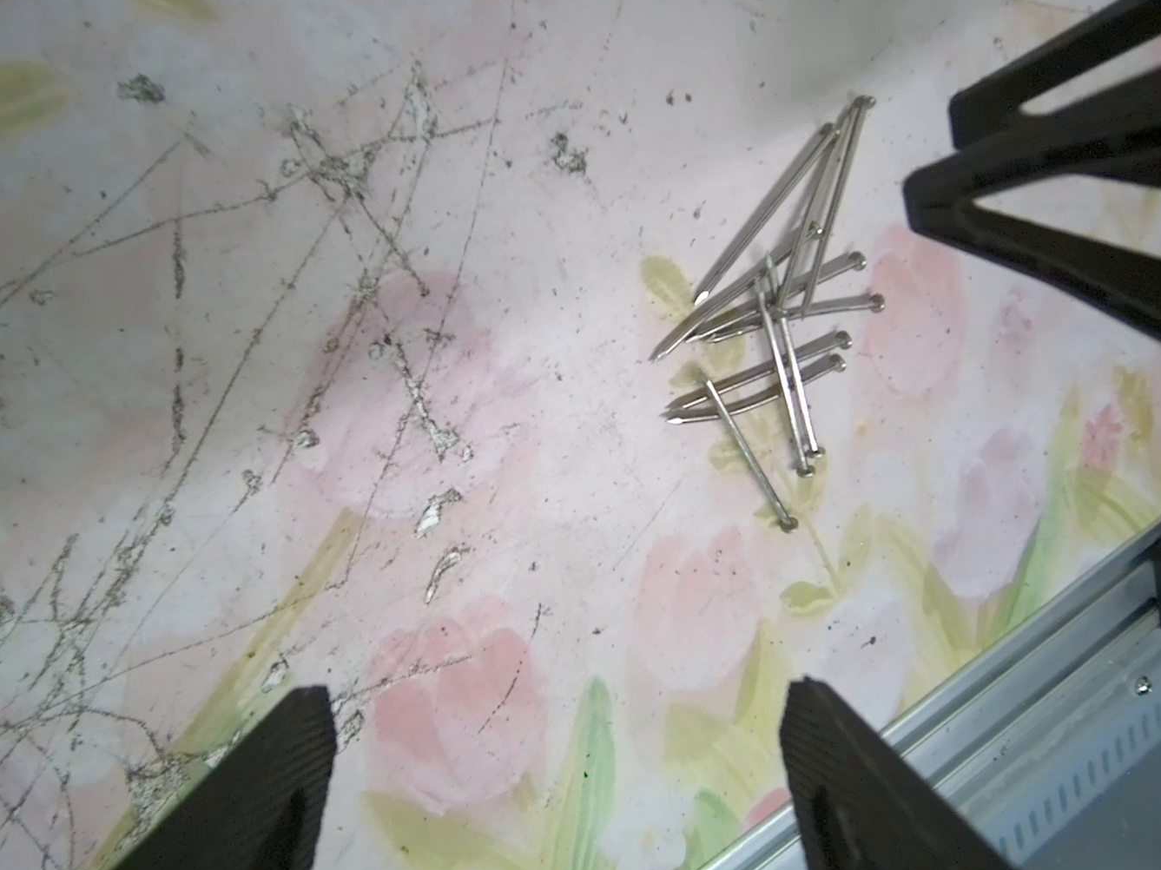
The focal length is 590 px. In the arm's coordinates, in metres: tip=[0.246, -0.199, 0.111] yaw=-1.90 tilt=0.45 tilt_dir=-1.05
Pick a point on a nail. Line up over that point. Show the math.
Nail: at (786, 518)
Spot straight below the gripper: (465, 515)
Error right in the picture ≈ 0.122 m
Error up in the picture ≈ -0.014 m
Picture right, in the arm's axes = (cos(yaw), sin(yaw)) = (cos(-1.90), sin(-1.90)) = (-0.323, -0.946)
Picture up, in the arm's axes = (-sin(yaw), cos(yaw)) = (0.946, -0.323)
Move = error right × picture right + error up × picture up = 0.122 × (-0.323, -0.946) + (-0.014) × (0.946, -0.323) = (-0.053, -0.111) m
Target = tip + move = (0.246, -0.199) + (-0.053, -0.111) = (0.193, -0.310) m
Distance to move = √((-0.053)² + (-0.111)²) = 0.123 m
Lined up before the move (within 0.02 m)? 0.123 ≥ 0.02, so no
